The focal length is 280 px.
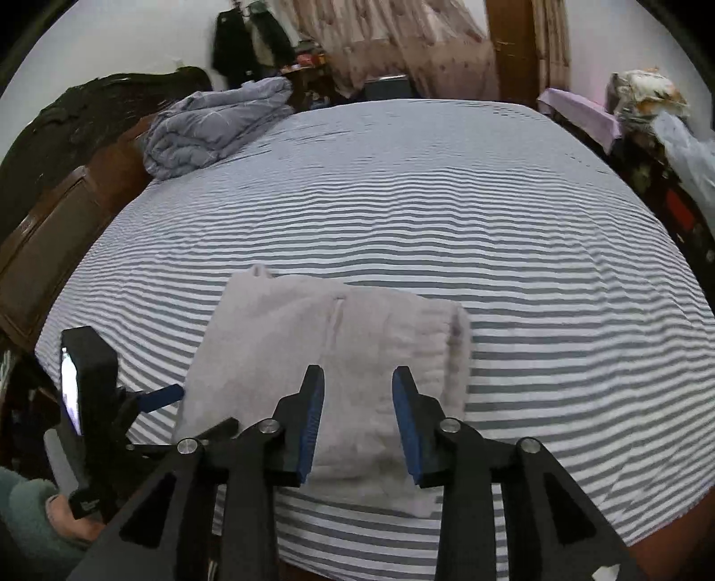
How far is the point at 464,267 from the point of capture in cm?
30.1

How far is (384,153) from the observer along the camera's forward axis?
0.55 m

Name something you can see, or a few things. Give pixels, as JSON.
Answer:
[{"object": "folded pants", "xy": [321, 353]}, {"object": "dark wooden headboard", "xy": [57, 214]}]

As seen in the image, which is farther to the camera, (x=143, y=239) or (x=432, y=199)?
(x=143, y=239)

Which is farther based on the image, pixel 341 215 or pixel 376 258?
pixel 341 215

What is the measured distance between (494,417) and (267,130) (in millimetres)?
1250

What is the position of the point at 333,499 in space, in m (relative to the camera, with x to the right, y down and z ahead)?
(-0.017, 0.153, 0.171)

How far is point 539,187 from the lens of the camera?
0.40 m

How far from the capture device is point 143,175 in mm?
902

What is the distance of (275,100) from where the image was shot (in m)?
1.03

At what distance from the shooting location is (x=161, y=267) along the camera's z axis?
427mm

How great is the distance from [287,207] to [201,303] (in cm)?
22.9

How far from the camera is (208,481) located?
0.06 m

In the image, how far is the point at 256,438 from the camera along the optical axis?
0.232 ft

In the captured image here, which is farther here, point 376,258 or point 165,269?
point 165,269

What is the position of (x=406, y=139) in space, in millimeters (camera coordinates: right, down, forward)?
(130, -412, 601)

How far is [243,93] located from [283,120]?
27.2cm

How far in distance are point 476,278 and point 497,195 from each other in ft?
0.69
